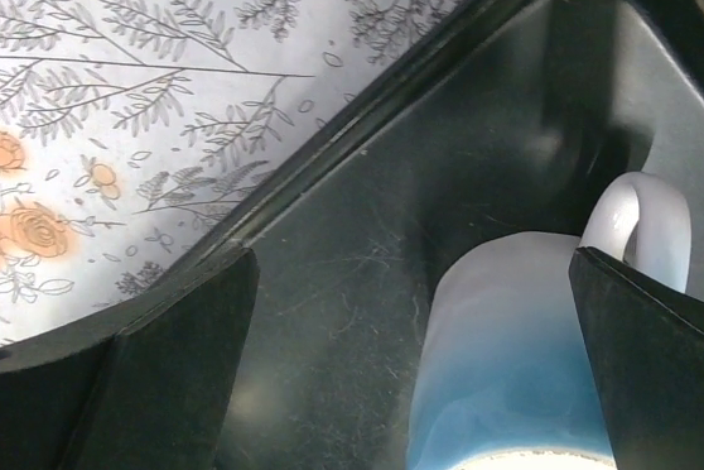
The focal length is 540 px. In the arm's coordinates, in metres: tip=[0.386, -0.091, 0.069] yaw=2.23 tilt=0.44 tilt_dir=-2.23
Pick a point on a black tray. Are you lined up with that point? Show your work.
Black tray: pixel (588, 77)
Spot straight below the gripper: (437, 169)
Offset right in the picture ≈ 0.050 m
Offset up in the picture ≈ 0.036 m
Picture right, in the arm's axes = (cos(yaw), sin(yaw)) = (cos(2.23), sin(2.23)) = (-0.612, 0.790)
Picture up, in the arm's axes = (-sin(yaw), cos(yaw)) = (-0.790, -0.612)
Move = offset right · picture right + offset up · picture up = 0.050 · (-0.612, 0.790) + 0.036 · (-0.790, -0.612) = (-0.059, 0.017) m
Target = tip + move = (0.386, -0.091) + (-0.059, 0.017) = (0.327, -0.074) m
Length of the move = √((-0.059)² + 0.017²) = 0.061 m
Lined up (within 0.02 m)? 0.061 ≥ 0.02, so no
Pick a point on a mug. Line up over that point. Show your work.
Mug: pixel (506, 421)
Spot straight below the gripper: (437, 169)
Offset right in the picture ≈ 0.025 m
Offset up in the picture ≈ -0.026 m
Picture right, in the arm's axes = (cos(yaw), sin(yaw)) = (cos(2.23), sin(2.23)) = (-0.612, 0.790)
Picture up, in the arm's axes = (-sin(yaw), cos(yaw)) = (-0.790, -0.612)
Move = offset right · picture right + offset up · picture up = 0.025 · (-0.612, 0.790) + (-0.026) · (-0.790, -0.612) = (0.005, 0.036) m
Target = tip + move = (0.386, -0.091) + (0.005, 0.036) = (0.391, -0.055) m
Length of the move = √(0.005² + 0.036²) = 0.036 m
Lined up to begin with (within 0.02 m)? 0.036 ≥ 0.02, so no
